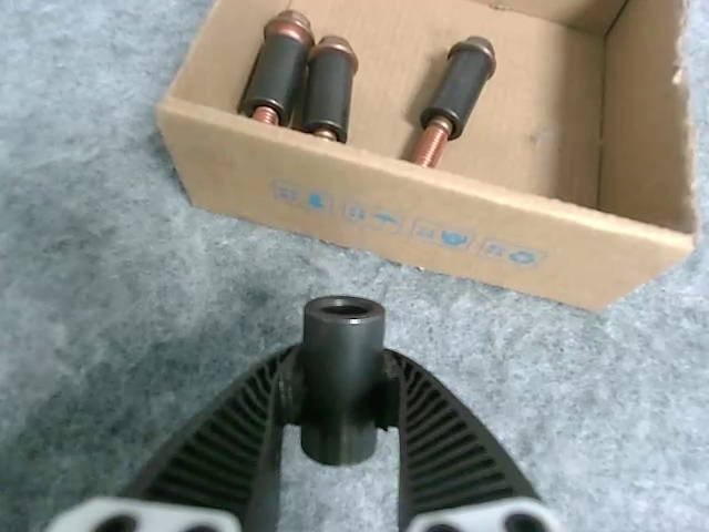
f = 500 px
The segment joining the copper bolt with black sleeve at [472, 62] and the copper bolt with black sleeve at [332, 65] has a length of 6 cm.
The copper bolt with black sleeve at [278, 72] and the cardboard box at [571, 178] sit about 12 cm from each other.
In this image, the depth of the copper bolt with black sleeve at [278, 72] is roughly 19 cm.
